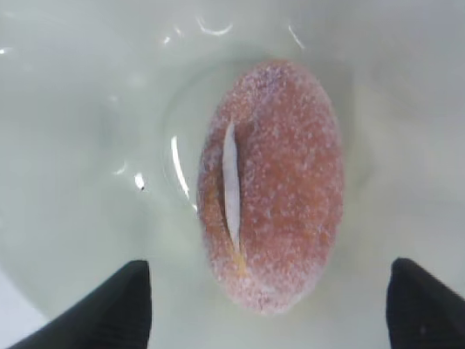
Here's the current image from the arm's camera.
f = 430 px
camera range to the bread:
6.3 inches.
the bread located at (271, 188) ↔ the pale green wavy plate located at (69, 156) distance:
3.8 inches.
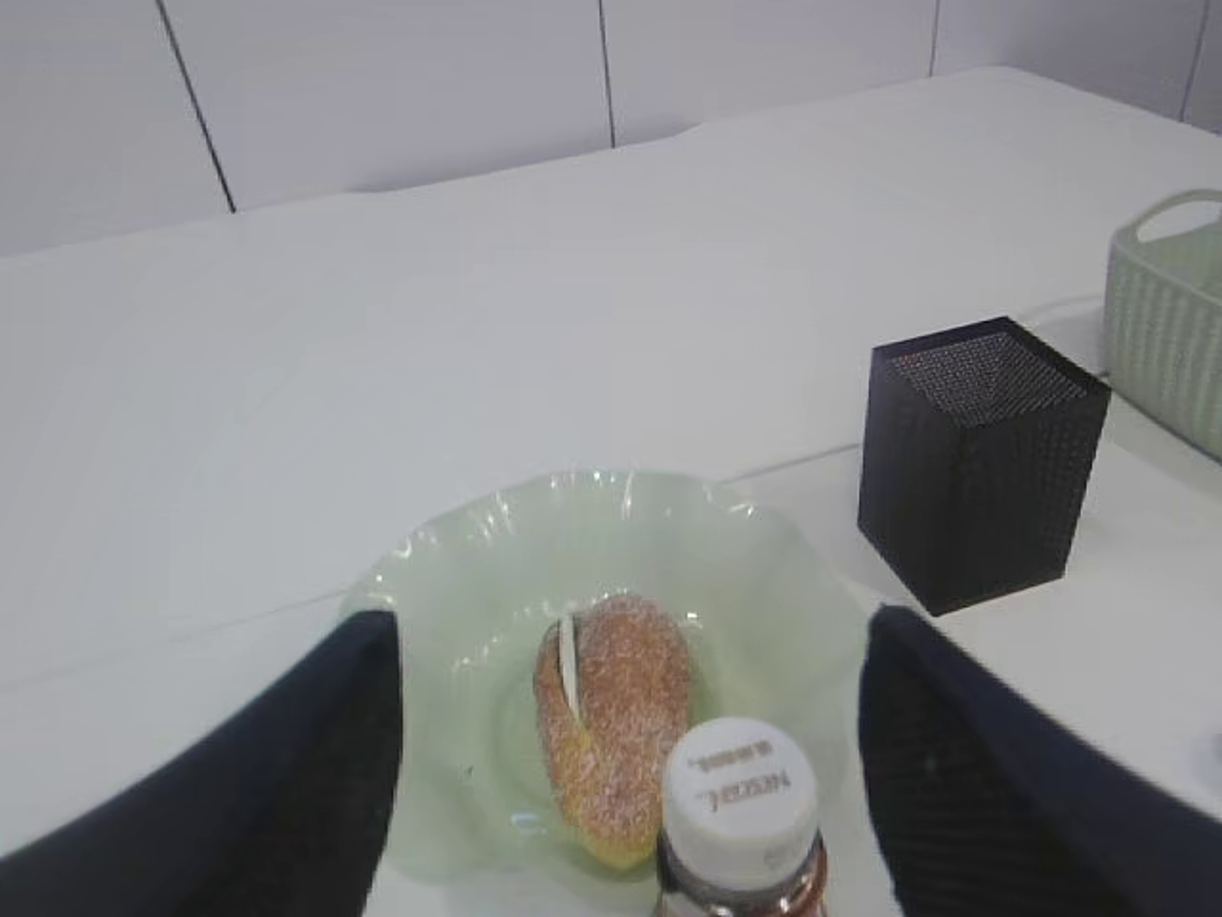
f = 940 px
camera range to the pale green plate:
16.2 inches.
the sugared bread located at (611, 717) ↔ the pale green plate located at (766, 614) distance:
4.1 inches.
